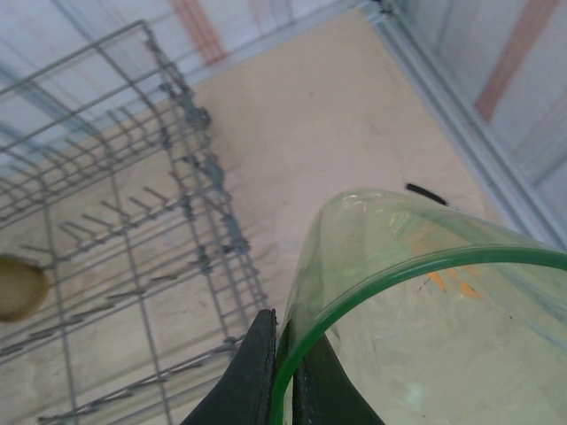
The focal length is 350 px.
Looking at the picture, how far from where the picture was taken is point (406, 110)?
1.499 feet

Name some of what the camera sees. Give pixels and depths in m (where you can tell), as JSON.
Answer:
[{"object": "pale green cup", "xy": [425, 310]}, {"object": "rack", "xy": [190, 208], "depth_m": 0.437}]

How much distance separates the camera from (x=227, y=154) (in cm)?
49.5

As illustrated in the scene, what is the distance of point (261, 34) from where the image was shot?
0.566m

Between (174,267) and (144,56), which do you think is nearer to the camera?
(174,267)

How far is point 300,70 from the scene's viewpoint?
51.4 centimetres

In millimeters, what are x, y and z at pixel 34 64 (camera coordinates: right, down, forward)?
(-343, -203, 480)

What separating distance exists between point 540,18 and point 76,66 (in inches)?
22.51

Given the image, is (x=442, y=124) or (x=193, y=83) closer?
(x=442, y=124)

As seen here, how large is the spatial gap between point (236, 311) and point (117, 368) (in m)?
0.168

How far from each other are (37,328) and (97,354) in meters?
0.106

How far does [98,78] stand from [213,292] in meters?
0.377

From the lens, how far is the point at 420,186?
420 millimetres

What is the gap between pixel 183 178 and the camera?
0.496m

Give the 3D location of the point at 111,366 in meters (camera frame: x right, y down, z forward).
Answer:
(-0.214, 0.196, 0.435)

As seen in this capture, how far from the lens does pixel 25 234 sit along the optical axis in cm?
53.0

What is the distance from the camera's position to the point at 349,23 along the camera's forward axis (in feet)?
1.714

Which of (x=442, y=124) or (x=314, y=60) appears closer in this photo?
(x=442, y=124)
